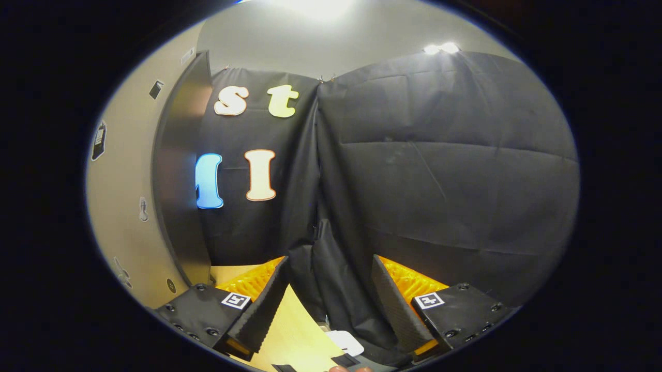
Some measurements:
Depth of pixel [350, 243] minus depth of pixel [407, 164] (cm)?
Answer:
20.7 centimeters.
Distance of pixel [473, 199] from the lens (cm)?
Answer:
34.4 centimeters.
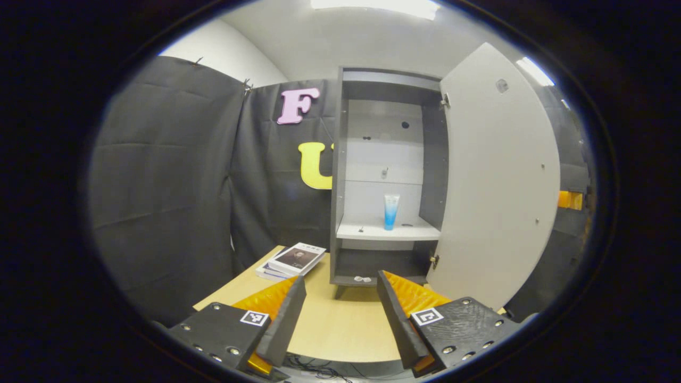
Depth of pixel [291, 194] minus depth of pixel [438, 280] (cm)?
Answer:
68.7 centimeters.
Distance of pixel [201, 174] from the lens (cm)?
Answer:
86.1 centimeters.
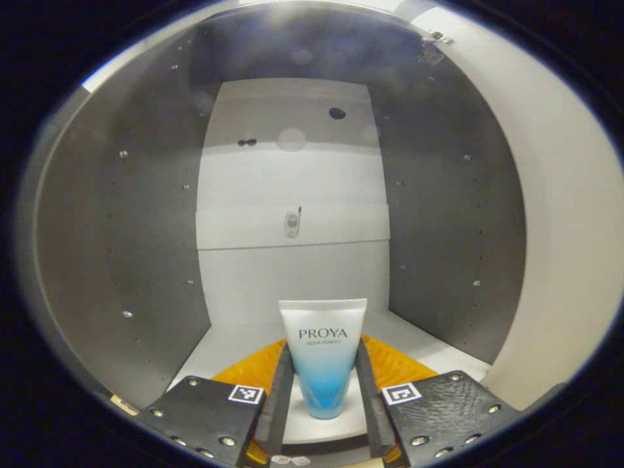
Depth of pixel [281, 153] minus depth of pixel [191, 261] (cm)?
Answer:
7.7 centimeters.
Distance of pixel [301, 347] from the lens (cm)?
Answer:
10.7 centimeters.
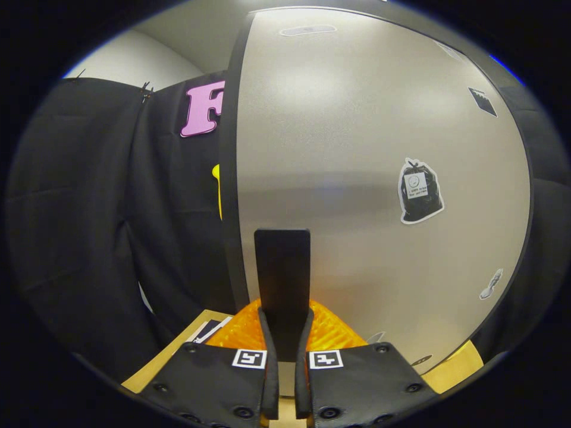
Distance of pixel [442, 188] from the lens (cm)?
Answer:
11.7 centimeters.
